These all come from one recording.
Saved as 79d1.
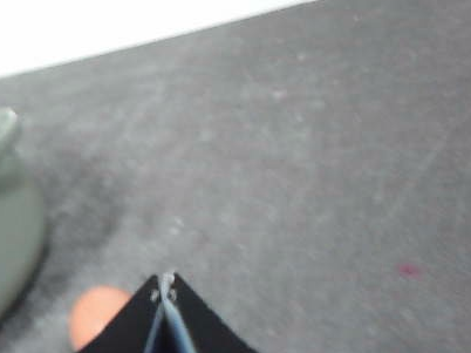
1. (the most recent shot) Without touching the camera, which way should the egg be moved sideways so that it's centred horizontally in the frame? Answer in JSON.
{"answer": "right"}
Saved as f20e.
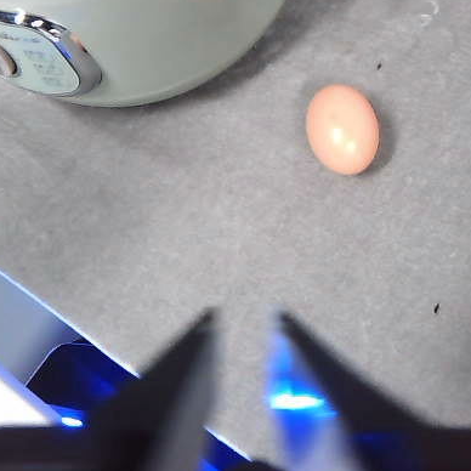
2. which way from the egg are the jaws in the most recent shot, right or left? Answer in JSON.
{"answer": "left"}
